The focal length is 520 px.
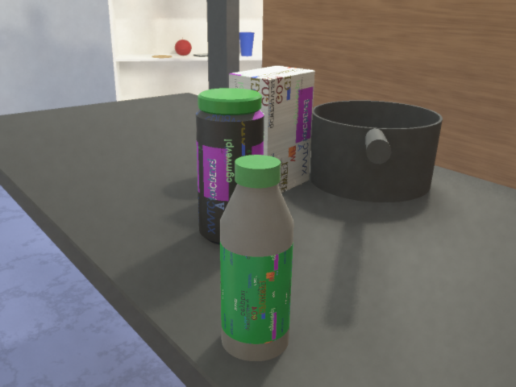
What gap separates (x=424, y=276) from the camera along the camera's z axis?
48.8 centimetres

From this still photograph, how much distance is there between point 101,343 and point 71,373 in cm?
13.3

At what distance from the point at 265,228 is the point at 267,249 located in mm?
14

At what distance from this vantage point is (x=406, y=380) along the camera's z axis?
357mm

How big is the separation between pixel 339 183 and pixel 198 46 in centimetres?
200.6

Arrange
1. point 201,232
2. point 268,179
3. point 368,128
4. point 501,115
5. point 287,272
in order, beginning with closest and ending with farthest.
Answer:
point 268,179, point 287,272, point 201,232, point 368,128, point 501,115

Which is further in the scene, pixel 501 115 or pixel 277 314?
pixel 501 115

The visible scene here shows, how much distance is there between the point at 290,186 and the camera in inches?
27.25

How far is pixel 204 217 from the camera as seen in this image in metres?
0.534

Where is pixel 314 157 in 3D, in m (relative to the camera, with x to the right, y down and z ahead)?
(0.075, -0.048, 0.700)

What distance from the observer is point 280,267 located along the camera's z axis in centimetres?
35.1

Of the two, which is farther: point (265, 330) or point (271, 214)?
point (265, 330)

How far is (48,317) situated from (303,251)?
128.9 centimetres

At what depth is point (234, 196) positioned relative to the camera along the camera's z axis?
1.141 feet

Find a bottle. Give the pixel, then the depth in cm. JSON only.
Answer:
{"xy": [255, 263], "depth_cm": 34.4}

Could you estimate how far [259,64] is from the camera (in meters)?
2.587

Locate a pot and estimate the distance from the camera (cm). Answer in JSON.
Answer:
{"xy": [349, 160], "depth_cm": 64.5}

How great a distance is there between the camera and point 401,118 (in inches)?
29.99

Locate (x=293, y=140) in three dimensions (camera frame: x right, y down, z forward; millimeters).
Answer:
(45, -68, 670)
